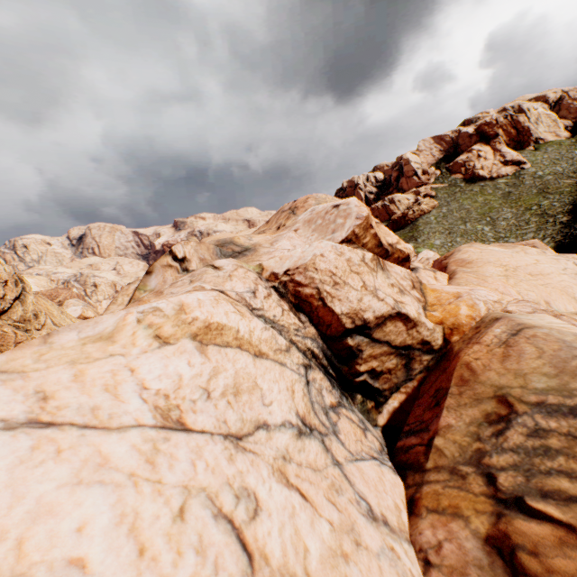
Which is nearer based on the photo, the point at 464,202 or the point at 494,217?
the point at 494,217

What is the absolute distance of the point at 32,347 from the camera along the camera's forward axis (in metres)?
6.36

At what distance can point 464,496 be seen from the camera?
7711mm

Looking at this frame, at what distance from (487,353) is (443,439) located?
12.9ft

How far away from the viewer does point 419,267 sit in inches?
853

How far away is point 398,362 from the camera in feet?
45.2

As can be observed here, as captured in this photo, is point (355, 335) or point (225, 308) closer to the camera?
point (225, 308)

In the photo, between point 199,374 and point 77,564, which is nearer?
point 77,564

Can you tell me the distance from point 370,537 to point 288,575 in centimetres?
292

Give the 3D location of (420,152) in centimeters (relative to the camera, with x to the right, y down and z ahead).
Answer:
(3608, -3707, 7881)

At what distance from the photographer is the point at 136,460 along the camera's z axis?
4.98m

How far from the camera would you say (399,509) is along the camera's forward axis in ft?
26.8

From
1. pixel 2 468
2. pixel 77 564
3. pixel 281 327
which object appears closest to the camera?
pixel 77 564

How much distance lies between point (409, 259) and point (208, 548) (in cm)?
1950

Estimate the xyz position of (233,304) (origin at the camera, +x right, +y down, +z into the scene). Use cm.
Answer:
(-218, 63, 1155)

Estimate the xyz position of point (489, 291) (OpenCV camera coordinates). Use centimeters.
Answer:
(1137, 18, 1636)

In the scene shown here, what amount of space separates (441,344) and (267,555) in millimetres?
11937

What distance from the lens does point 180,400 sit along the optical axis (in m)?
7.08

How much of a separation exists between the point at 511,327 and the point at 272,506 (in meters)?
11.4

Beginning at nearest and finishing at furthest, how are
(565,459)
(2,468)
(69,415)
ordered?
(2,468), (69,415), (565,459)

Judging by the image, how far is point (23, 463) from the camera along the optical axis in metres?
4.13

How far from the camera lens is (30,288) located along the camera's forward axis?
54688 mm

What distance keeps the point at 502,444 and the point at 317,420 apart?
5535mm
